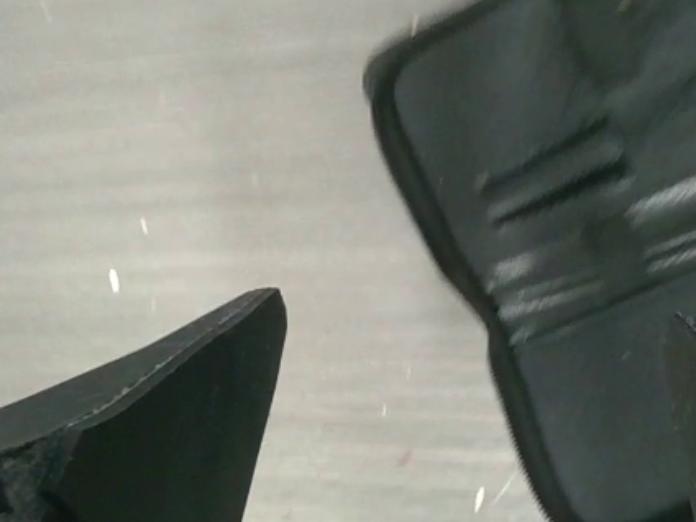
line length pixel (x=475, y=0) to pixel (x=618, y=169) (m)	0.083
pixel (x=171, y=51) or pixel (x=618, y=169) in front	pixel (x=618, y=169)
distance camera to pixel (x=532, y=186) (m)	0.249
